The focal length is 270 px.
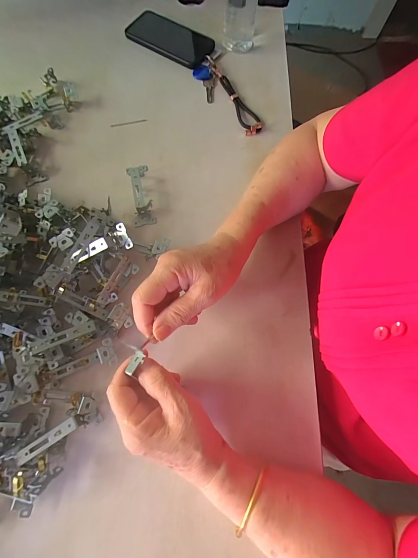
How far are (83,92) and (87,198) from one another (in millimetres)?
211

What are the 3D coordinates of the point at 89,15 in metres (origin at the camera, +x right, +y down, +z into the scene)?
(-0.226, -0.501, 0.494)

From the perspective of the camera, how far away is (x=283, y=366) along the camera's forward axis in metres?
0.35

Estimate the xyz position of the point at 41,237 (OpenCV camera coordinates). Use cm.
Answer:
(-22.6, -5.7, 36.5)

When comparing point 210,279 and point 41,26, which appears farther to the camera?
point 41,26

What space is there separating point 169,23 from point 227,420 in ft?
2.29

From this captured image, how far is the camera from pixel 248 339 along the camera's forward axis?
1.156 feet

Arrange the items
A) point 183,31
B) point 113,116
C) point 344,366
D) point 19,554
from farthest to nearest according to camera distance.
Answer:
point 183,31 > point 113,116 > point 19,554 > point 344,366

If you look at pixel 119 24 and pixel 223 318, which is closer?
pixel 223 318

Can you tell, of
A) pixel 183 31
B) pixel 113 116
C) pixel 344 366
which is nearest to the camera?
pixel 344 366

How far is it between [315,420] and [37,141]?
58.2 centimetres

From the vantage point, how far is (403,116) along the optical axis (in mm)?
223

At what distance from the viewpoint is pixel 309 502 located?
0.866 feet

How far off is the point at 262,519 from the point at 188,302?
0.21 m

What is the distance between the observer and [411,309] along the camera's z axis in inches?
8.23

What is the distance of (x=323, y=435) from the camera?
0.40 m

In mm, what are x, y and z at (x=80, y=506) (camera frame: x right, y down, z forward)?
(-142, 253, 309)

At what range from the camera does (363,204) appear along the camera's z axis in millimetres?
255

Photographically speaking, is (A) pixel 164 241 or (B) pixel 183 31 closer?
(A) pixel 164 241

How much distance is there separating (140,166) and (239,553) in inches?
20.40

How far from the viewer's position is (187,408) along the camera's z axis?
0.821 feet

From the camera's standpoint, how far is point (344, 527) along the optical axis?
0.841 ft

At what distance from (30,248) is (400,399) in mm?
457
